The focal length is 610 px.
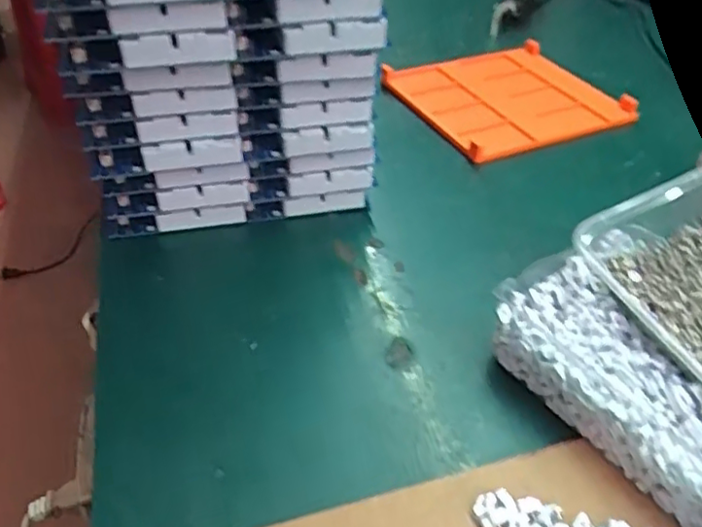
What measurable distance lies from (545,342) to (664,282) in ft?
0.27

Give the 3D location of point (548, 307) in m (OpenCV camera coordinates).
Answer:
(0.111, 0.025, 0.343)

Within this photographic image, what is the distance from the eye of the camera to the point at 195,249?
432mm

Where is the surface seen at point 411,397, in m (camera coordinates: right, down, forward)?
(0.034, 0.074, 0.341)

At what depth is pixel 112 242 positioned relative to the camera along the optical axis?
428mm

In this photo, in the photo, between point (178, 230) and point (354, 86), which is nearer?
point (354, 86)

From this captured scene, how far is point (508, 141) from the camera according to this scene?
531mm

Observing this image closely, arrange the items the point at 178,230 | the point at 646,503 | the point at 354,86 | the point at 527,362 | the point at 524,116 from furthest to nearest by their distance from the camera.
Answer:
the point at 524,116
the point at 178,230
the point at 354,86
the point at 527,362
the point at 646,503

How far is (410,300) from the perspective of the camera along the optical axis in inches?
15.87

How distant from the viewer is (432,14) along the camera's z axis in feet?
2.03

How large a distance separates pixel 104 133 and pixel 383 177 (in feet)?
0.64

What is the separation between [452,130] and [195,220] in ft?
0.79

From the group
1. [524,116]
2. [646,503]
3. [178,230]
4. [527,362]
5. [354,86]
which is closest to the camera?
[646,503]

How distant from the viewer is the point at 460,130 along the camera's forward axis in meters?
0.54

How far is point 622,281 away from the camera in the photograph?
34.7 centimetres

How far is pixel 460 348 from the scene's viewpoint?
0.37 meters

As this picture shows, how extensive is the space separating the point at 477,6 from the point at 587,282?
43.5 cm

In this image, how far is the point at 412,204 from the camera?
0.46 meters

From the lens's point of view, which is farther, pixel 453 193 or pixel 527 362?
pixel 453 193

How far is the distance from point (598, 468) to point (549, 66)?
45.6 centimetres

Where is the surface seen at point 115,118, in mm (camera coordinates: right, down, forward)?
(-141, -87, 368)

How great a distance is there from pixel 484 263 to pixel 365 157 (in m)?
0.11
